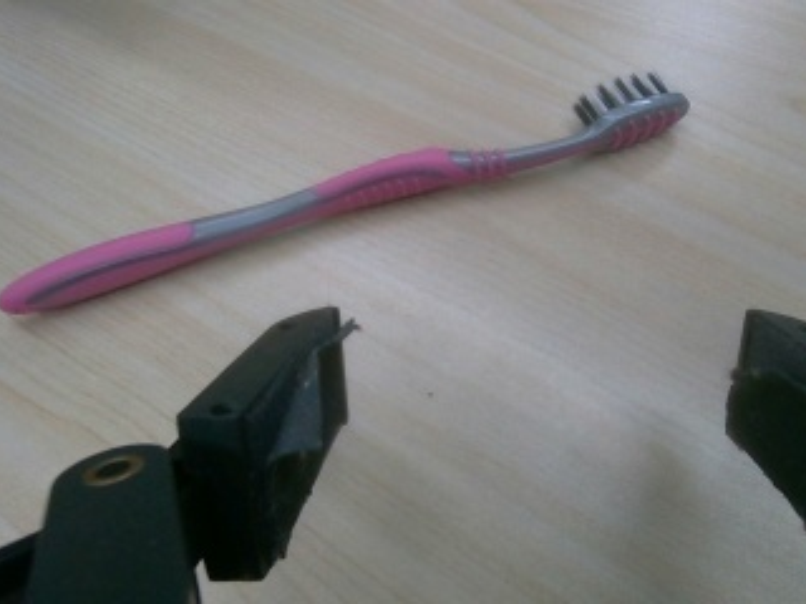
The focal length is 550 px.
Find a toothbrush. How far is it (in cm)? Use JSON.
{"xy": [333, 210], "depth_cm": 14.8}
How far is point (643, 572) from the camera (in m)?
0.116
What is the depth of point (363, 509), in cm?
12.1
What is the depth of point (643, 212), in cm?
15.2
